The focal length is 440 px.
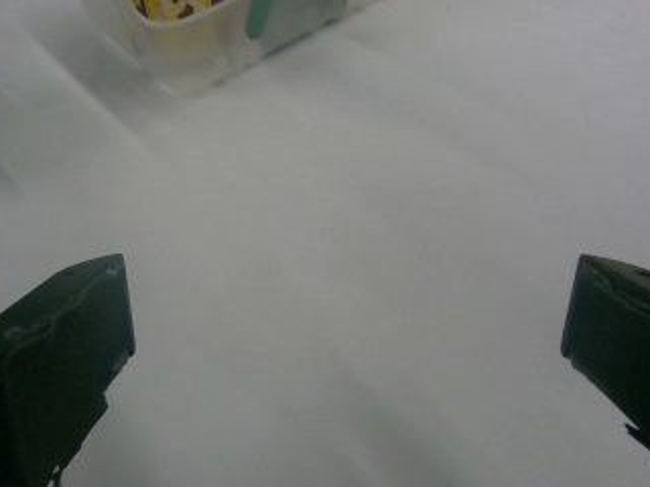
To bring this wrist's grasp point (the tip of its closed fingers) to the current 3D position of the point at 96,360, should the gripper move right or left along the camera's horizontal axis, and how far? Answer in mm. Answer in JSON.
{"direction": "left", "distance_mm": 43}

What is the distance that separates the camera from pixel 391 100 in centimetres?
26.4

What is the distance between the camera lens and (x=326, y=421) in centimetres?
16.1

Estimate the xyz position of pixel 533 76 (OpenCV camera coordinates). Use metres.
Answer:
(0.128, -0.103, 0.276)

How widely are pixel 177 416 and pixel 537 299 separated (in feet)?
0.495

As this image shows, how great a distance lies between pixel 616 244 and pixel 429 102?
12.4cm

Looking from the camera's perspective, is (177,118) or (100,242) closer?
(100,242)

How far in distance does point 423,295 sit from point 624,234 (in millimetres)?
100

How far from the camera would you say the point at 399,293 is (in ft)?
0.625

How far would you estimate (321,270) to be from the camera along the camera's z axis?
7.76 inches

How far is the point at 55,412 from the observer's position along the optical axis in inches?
2.45

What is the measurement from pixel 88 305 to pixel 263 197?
15.6cm

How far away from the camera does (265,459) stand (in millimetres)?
154

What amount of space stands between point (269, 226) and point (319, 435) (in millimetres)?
97

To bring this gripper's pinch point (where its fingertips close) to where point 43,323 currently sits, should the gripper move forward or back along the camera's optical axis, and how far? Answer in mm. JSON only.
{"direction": "back", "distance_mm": 50}

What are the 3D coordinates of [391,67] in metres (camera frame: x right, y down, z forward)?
(0.042, -0.112, 0.282)

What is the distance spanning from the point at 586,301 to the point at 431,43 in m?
0.261

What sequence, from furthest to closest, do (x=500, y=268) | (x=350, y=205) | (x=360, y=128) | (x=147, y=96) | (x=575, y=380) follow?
(x=147, y=96)
(x=360, y=128)
(x=350, y=205)
(x=500, y=268)
(x=575, y=380)

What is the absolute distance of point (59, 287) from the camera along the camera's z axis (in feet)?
0.240

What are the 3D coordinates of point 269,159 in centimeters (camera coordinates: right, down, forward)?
(-3.0, -4.6, 23.8)

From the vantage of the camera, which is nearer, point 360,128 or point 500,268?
point 500,268

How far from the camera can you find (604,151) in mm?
237

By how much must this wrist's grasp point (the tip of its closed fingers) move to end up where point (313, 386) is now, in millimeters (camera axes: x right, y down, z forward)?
(-9, 48, 55)

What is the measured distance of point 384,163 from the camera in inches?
9.24

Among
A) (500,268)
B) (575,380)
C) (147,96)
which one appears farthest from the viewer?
(147,96)

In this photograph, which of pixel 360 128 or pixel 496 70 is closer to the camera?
pixel 360 128

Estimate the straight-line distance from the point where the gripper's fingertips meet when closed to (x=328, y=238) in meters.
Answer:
0.095
